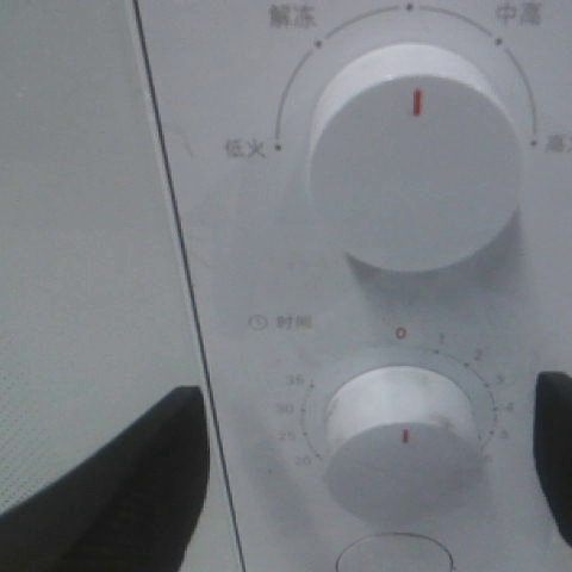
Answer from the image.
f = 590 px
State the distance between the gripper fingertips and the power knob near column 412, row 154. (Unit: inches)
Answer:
2.4 inches
